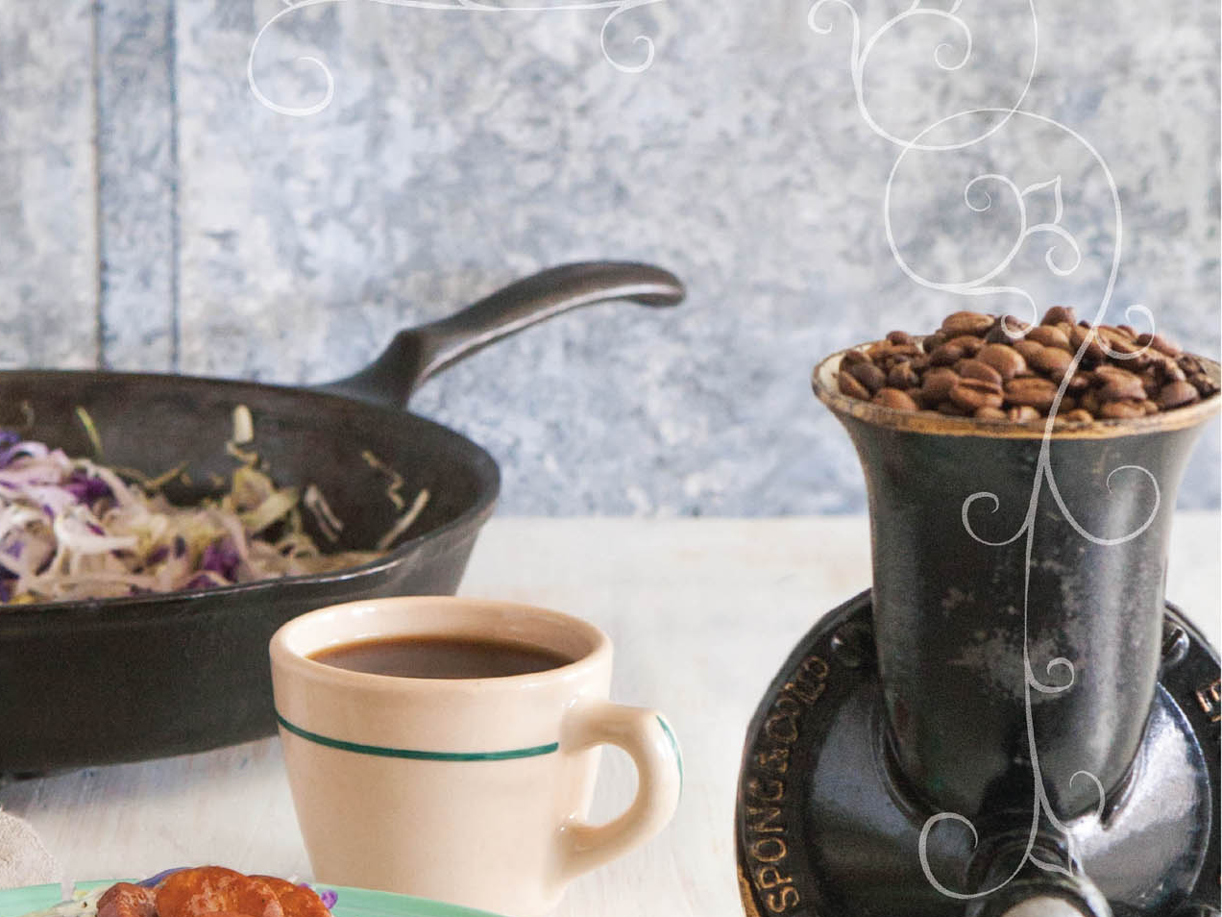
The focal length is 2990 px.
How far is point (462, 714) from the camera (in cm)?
77.6
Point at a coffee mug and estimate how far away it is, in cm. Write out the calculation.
Pixel: (458, 750)
Edge pixels: (278, 696), (673, 807)
Apparent span = sqrt((673 - 278)^2 + (807 - 696)^2) = 410 px
True span: about 10.9 cm
Depth = focal length * true span / apparent span = 2990 * 10.9 / 410 = 79.5 cm
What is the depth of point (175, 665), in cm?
87.7
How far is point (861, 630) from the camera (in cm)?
64.9
